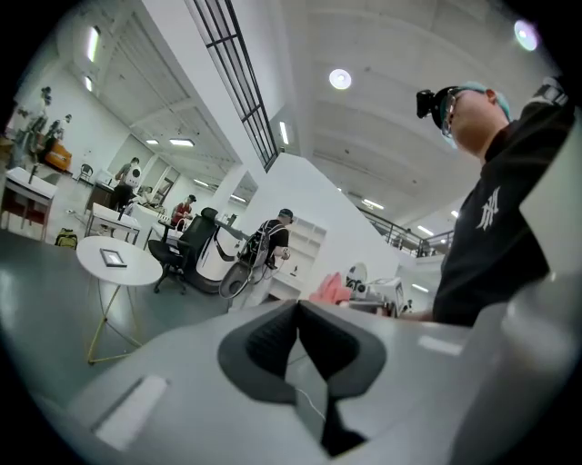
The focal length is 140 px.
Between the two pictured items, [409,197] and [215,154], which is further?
[409,197]

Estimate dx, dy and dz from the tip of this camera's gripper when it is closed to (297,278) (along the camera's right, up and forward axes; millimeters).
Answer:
(32, -886, 2525)

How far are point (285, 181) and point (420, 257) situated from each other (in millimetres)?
5514

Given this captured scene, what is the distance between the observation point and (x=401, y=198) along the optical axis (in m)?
5.742

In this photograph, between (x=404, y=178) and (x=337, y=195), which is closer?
(x=337, y=195)

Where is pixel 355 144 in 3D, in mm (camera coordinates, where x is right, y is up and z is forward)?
(2299, 3372, 4553)

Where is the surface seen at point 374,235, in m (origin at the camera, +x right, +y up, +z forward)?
(1.875, -0.105, 3.015)

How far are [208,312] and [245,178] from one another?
3228 mm

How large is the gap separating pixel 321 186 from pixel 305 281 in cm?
237.2

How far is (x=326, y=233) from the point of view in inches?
120.05

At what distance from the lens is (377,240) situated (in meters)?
2.988

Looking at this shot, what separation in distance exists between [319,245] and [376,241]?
138.8cm

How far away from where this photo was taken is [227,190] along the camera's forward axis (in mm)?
2681

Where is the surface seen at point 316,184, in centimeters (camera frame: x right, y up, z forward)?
(52.7, 122.2, 345.1)

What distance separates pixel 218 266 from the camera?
1.930m

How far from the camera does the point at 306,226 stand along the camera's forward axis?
3.074 m

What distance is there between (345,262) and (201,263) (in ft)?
8.949

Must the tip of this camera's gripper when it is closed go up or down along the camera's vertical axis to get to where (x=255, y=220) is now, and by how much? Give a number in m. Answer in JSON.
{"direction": "up", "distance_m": 0.334}

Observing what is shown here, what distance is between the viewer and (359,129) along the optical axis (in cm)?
384.6

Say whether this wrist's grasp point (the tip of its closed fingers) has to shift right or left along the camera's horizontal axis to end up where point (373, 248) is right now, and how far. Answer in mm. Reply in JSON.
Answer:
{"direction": "right", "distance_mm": 1801}

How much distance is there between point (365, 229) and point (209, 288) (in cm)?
335.2

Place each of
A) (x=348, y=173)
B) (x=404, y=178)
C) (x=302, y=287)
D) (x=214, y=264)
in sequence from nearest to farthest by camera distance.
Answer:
(x=214, y=264) → (x=302, y=287) → (x=404, y=178) → (x=348, y=173)

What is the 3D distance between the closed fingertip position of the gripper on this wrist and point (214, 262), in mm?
2215

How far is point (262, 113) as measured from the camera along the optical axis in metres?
2.626

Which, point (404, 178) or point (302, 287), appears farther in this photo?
point (404, 178)

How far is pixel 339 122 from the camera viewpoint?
3946mm

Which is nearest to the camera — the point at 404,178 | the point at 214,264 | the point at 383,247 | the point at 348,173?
the point at 214,264
